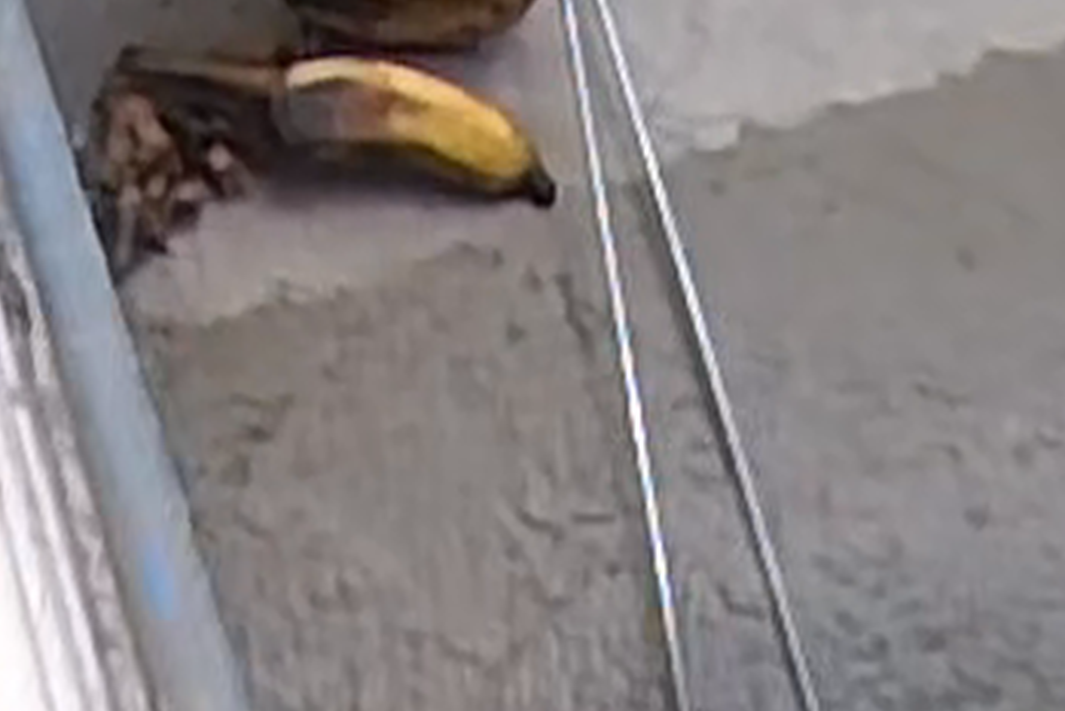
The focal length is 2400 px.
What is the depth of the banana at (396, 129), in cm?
83.4
